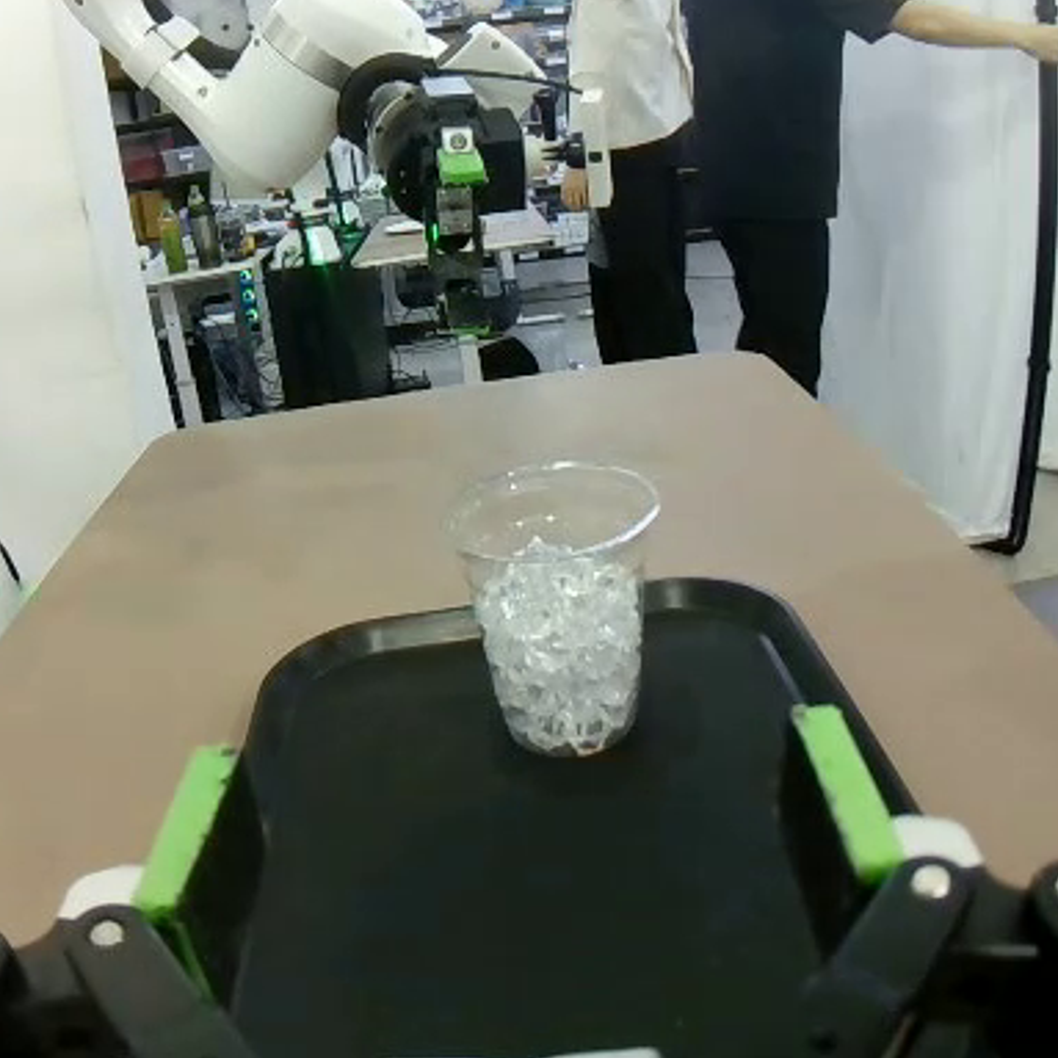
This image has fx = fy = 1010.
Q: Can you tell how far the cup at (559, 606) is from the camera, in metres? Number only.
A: 0.372
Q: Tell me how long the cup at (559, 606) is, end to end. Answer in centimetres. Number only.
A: 12.2
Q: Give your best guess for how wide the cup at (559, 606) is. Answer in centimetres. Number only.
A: 6.7
